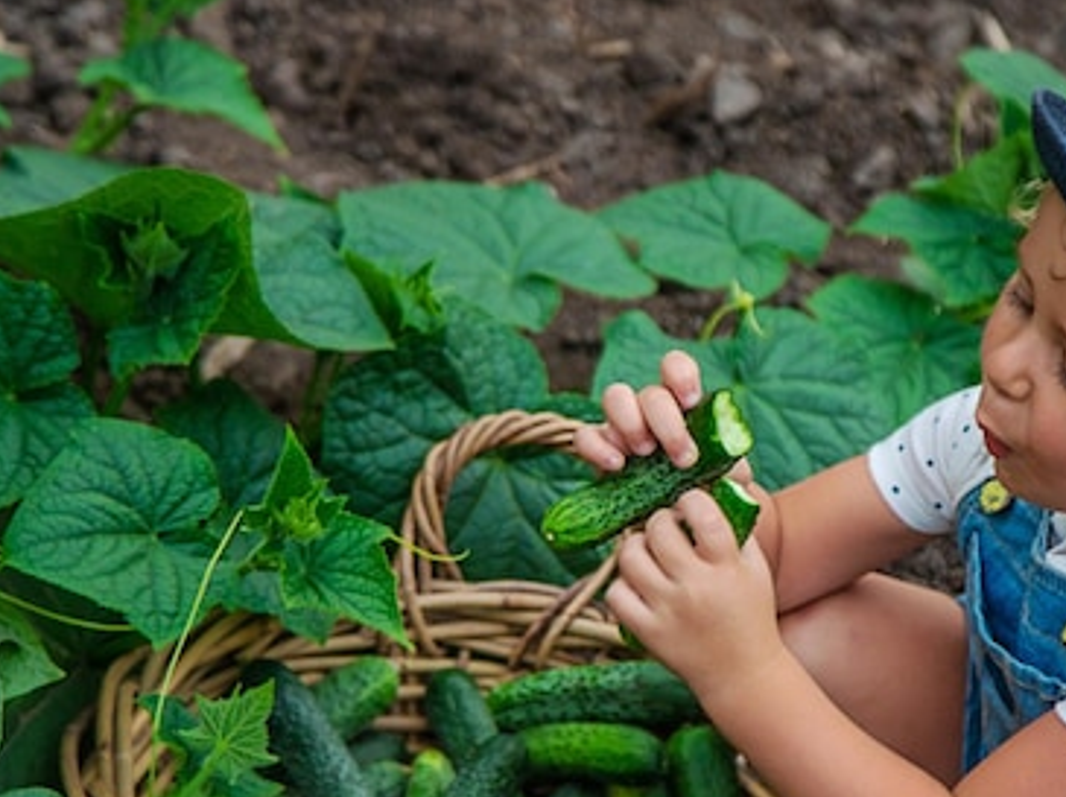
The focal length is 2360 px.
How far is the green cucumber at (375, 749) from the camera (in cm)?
389.6
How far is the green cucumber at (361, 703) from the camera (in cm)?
379.6
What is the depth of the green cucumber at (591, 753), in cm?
379.9
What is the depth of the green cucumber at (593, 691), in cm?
385.5
